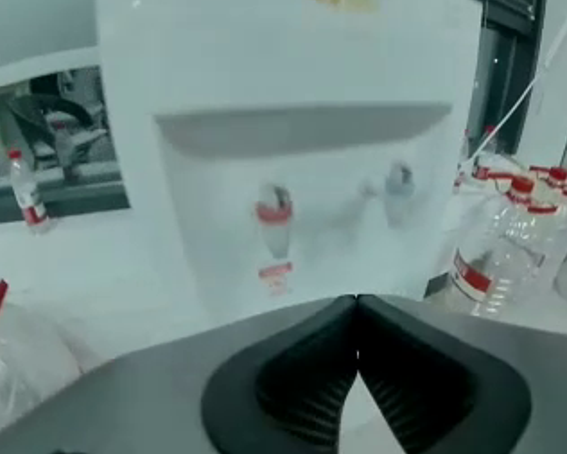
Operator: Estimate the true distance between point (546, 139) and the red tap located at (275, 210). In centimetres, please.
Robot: About 138.4 centimetres, straight-line.
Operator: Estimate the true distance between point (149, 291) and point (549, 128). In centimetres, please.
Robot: About 157.7 centimetres, straight-line.
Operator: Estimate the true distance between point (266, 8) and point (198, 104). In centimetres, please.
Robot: About 6.8 centimetres, straight-line.
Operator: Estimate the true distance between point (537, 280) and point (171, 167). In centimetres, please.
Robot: About 110.9 centimetres, straight-line.
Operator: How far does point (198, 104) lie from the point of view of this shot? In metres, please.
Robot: 0.147 metres, roughly.
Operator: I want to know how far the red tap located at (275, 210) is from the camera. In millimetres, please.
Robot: The red tap located at (275, 210) sits about 186 millimetres away.
